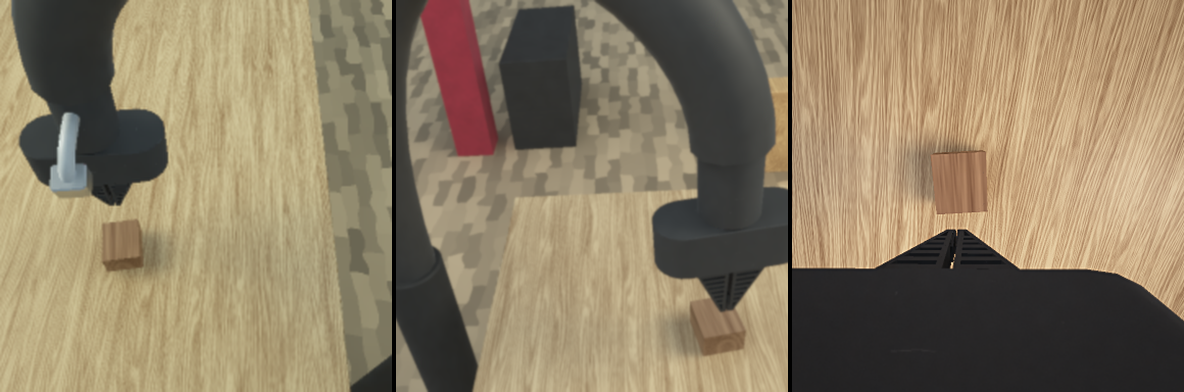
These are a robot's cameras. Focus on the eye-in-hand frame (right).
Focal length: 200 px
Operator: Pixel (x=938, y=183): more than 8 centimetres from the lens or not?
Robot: Yes
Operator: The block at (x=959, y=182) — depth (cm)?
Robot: About 18.0 centimetres.
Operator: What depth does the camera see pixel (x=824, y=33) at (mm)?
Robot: Pixel (x=824, y=33) sits about 164 millimetres away.
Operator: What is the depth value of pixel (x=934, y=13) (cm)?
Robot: Depth: 17.2 centimetres.
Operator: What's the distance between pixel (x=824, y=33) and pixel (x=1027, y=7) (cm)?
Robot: About 18.1 centimetres apart.
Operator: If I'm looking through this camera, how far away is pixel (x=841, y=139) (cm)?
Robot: Depth: 18.8 centimetres.
